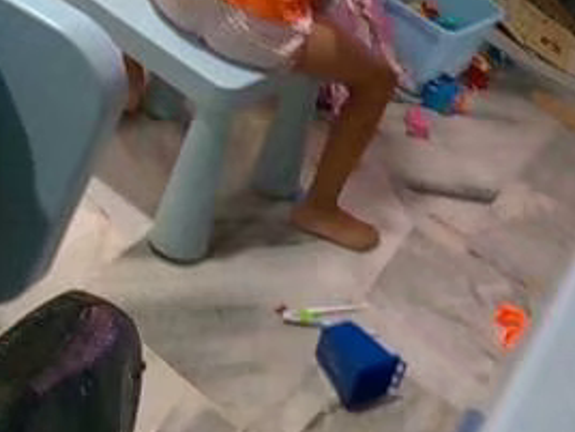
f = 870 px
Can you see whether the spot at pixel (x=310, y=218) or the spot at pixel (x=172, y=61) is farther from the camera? The spot at pixel (x=310, y=218).
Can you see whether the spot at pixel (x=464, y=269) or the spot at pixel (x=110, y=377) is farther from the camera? The spot at pixel (x=464, y=269).
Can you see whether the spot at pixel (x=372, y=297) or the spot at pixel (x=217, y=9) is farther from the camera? The spot at pixel (x=372, y=297).
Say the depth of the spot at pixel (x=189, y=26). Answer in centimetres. Approximately 117.8cm.
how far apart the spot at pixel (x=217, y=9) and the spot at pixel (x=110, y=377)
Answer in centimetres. Approximately 109.4cm.
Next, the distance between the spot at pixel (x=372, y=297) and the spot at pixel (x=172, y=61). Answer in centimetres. Approximately 46.1cm.
